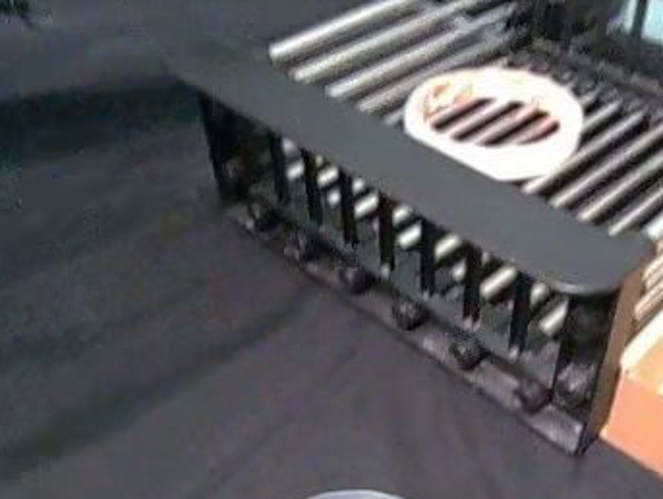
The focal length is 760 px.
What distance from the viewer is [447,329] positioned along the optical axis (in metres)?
0.30

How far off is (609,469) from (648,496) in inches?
0.64

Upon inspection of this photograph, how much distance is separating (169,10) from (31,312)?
332 mm

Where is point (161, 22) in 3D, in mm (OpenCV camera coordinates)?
(-121, -163, 596)

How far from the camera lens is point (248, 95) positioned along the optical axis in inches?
11.99

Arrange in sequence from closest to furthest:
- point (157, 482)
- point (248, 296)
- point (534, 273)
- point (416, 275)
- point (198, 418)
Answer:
point (534, 273)
point (157, 482)
point (198, 418)
point (416, 275)
point (248, 296)

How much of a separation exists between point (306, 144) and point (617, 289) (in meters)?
0.12

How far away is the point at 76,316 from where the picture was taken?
13.60 inches

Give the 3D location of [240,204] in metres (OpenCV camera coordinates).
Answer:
(-0.044, -0.021, 0.390)

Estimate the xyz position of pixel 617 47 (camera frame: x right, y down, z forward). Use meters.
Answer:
(0.183, -0.129, 0.485)

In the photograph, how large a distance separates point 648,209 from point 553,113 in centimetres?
9.0

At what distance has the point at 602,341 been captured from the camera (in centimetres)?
22.4

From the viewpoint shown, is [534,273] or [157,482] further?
[157,482]

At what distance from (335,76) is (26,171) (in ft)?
0.58

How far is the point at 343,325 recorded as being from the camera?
0.32m

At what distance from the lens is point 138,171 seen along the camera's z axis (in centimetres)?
43.5

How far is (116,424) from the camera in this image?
0.29m

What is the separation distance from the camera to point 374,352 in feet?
1.01

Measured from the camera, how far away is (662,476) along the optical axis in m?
0.25

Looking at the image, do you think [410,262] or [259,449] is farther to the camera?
[410,262]

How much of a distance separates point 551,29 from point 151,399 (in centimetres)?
33.4

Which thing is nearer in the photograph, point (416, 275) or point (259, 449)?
point (259, 449)

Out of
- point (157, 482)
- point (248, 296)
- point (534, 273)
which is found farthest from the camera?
point (248, 296)
